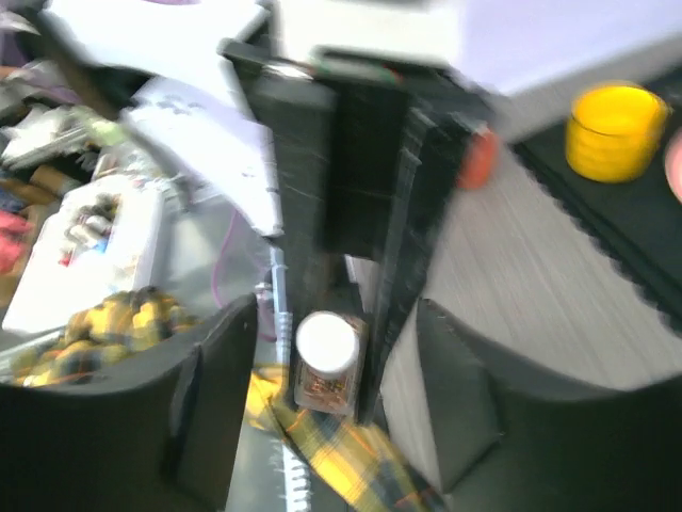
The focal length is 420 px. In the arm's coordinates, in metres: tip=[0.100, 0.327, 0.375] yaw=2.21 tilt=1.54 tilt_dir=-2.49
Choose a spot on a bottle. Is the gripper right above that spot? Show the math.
Bottle: at (326, 344)
Going straight down, the gripper lands at: (448, 482)
Error right in the image ≈ 0.005 m, ignoring height (the point only appears left of the landing spot because of the viewpoint)
Error up in the image ≈ -0.026 m, ignoring height (the point only appears above the landing spot because of the viewpoint)
Image right, in the arm's axes = (cos(yaw), sin(yaw)) = (cos(2.21), sin(2.21)) = (-0.597, 0.803)
Image up, in the arm's axes = (-sin(yaw), cos(yaw)) = (-0.803, -0.597)
Move = error right · image right + error up · image up = 0.005 · (-0.597, 0.803) + (-0.026) · (-0.803, -0.597) = (0.018, 0.020) m
Target = tip + move = (0.100, 0.327) + (0.018, 0.020) = (0.118, 0.347) m
Length of the move = √(0.018² + 0.020²) = 0.027 m
Lined up (within 0.02 m)? 0.027 ≥ 0.02, so no
